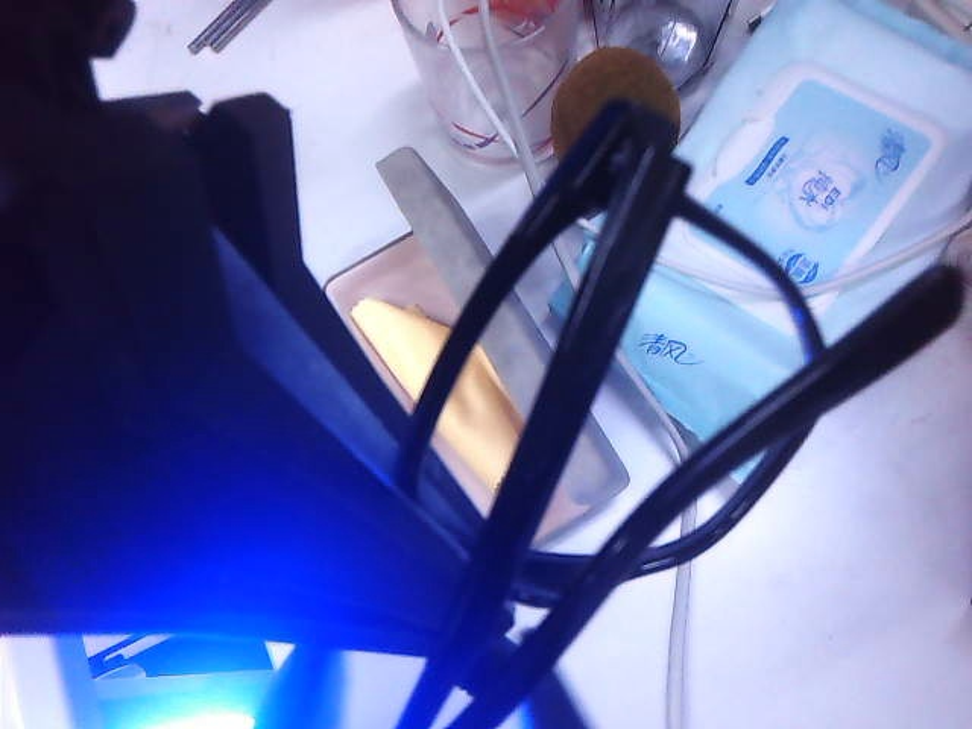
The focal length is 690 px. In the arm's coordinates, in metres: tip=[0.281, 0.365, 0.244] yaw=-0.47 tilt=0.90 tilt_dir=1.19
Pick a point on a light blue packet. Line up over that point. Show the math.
Light blue packet: at (804, 166)
Where the gripper would land: (430, 631)
Gap right in the picture ≈ 0.117 m
Gap up in the picture ≈ 0.182 m
Picture right, in the arm's axes = (cos(yaw), sin(yaw)) = (cos(-0.47), sin(-0.47)) = (0.892, -0.453)
Picture up, in the arm's axes = (-sin(yaw), cos(yaw)) = (0.453, 0.892)
Move = gap right · picture right + gap up · picture up = 0.117 · (0.892, -0.453) + 0.182 · (0.453, 0.892) = (0.187, 0.109) m
New position = tip + move = (0.281, 0.365) + (0.187, 0.109) = (0.468, 0.474) m
Length of the move = √(0.187² + 0.109²) = 0.216 m
Lined up before moving (within 0.02 m)? 0.216 ≥ 0.02, so no
